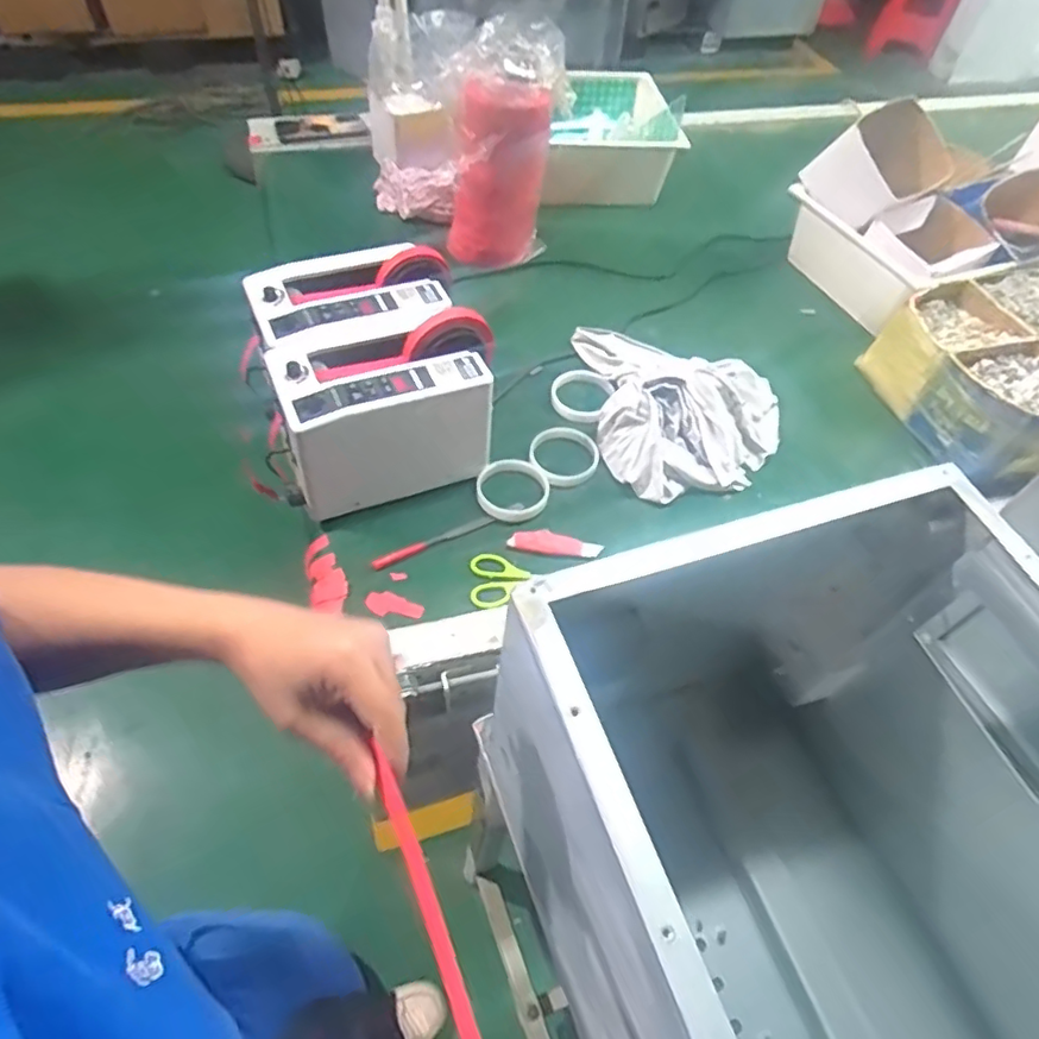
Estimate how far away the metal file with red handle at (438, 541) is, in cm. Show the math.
Endpoints: (371, 568), (522, 507)
Physical span ~ 17.8 cm
Span in the image = sqrt((522 - 371)**2 + (568 - 507)**2) = 163 px
Focal length ~ 680 px
Distance from the camera = focal length * physical span / span in the image = 680 * 17.8 / 163 = 74.3 cm
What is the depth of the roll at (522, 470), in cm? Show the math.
Endpoints: (475, 491), (550, 491)
Physical span ~ 8.6 cm
Span in the image = 550 - 475 = 75 px
Distance from the camera = focal length * physical span / span in the image = 680 * 8.6 / 75 = 78.0 cm
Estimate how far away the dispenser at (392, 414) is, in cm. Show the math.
Endpoints: (282, 431), (493, 377)
Physical span ~ 24.0 cm
Span in the image = sqrt((493 - 282)**2 + (431 - 377)**2) = 218 px
Distance from the camera = focal length * physical span / span in the image = 680 * 24.0 / 218 = 74.9 cm
